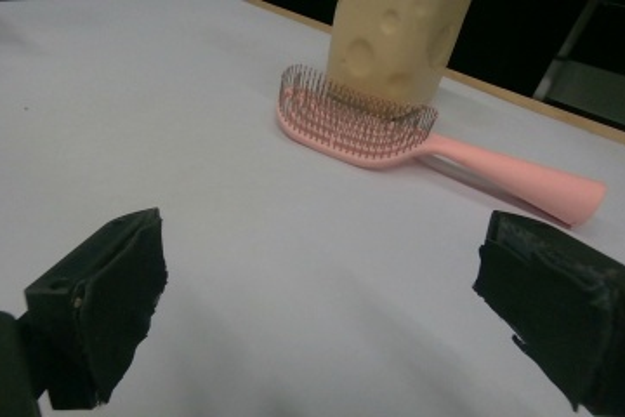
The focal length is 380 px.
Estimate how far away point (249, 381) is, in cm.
14.5
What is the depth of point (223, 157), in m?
0.26
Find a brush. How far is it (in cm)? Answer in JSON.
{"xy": [368, 131], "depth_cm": 28.3}
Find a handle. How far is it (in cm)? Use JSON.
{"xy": [568, 195], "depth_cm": 22.7}
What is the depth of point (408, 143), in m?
0.26
